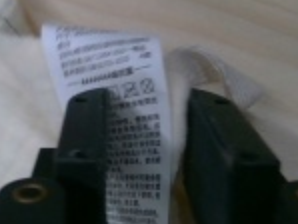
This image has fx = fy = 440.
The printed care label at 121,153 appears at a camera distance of 0.099 m.
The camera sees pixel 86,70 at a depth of 0.105 m.
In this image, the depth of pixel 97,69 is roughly 0.103 m.
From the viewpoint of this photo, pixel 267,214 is 0.075 m away.
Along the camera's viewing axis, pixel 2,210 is 0.064 m out.
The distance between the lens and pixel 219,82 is 0.135 m.
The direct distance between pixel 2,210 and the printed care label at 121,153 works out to 0.039 m.
